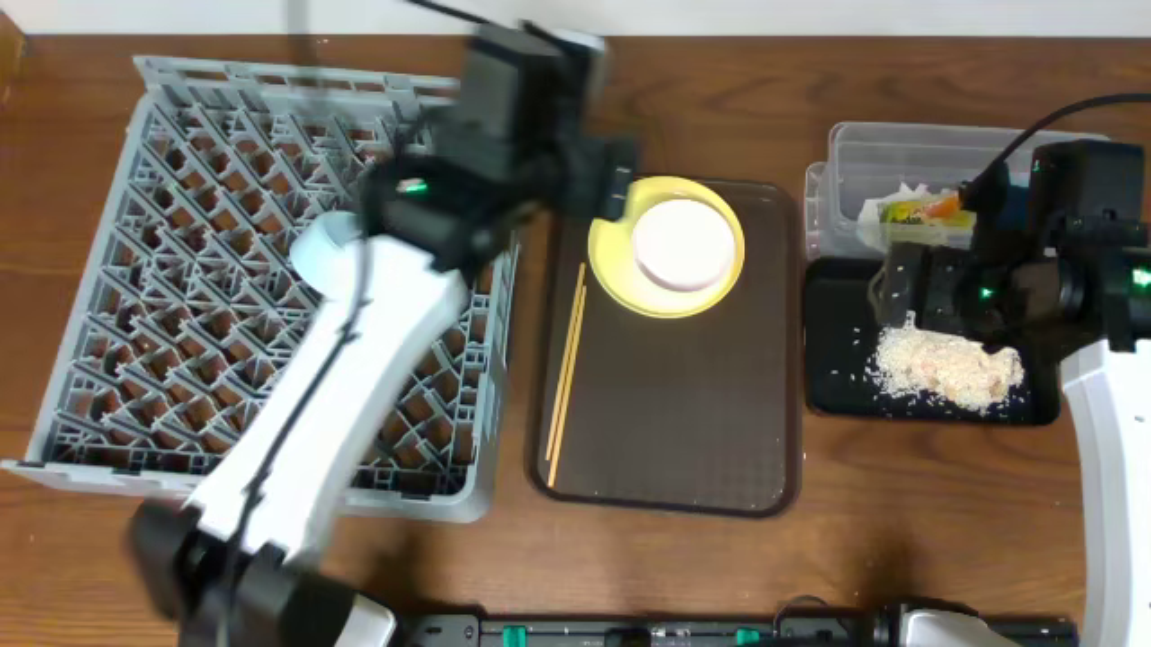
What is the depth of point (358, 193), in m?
0.481
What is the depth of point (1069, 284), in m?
0.459
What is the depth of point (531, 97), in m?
0.499
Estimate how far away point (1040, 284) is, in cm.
48.3
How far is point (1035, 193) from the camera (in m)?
0.543
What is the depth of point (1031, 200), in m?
0.546
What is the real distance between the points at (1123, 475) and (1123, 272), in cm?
11.1
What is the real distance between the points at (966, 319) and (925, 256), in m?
0.057
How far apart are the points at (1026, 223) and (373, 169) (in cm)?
42.7
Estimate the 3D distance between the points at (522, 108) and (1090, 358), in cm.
35.2
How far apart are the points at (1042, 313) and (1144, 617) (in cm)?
16.9
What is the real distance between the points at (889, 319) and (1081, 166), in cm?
18.0
